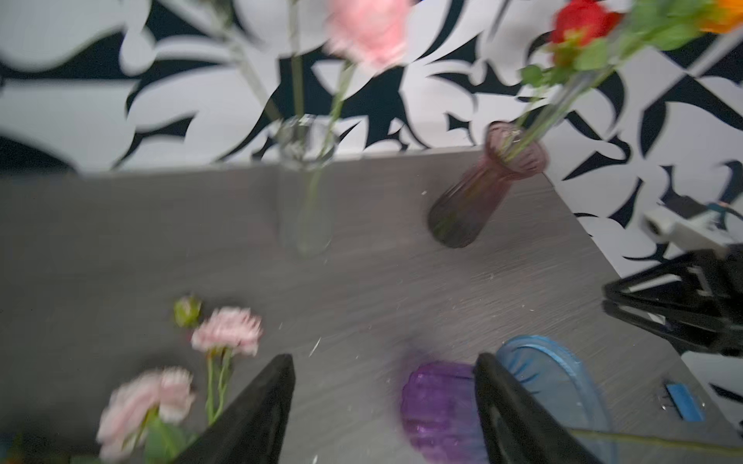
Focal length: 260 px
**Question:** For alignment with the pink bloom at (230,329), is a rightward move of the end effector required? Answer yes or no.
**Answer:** No

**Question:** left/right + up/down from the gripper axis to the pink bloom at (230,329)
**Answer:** It's 6.9 in left and 6.2 in down in the gripper's frame.

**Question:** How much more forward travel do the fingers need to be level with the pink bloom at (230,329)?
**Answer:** About 6.4 in, forward only.

